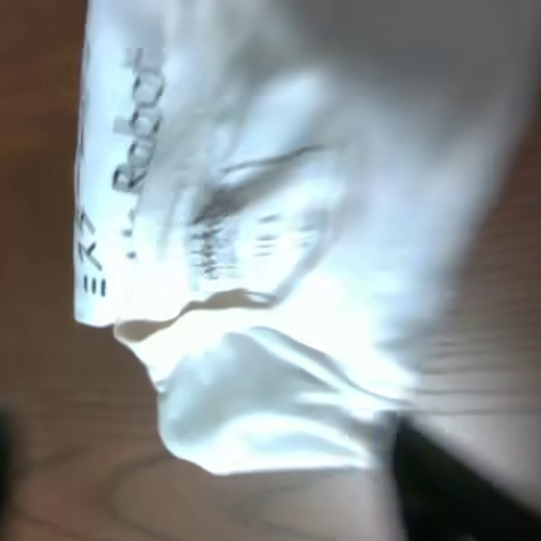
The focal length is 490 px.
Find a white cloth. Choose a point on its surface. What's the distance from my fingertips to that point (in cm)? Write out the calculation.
Where the fingertips would meet: at (198, 447), depth ≈ 9.5 cm
White cloth: at (280, 233), depth ≈ 16.9 cm
Ahead = object depth - fingertip depth = 16.9 - 9.5 = 7.4 cm
Right of the fingertips ≈ 2.8 cm
Down from the fingertips ≈ -4.7 cm
Straight-line distance = sqrt(ahead^2 + right^2 + down^2) = sqrt(7.4^2 + 2.8^2 + (-4.7)^2) = 9.2 cm
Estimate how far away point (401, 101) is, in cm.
16.7
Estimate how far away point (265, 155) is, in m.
0.167
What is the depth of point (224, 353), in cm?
20.4
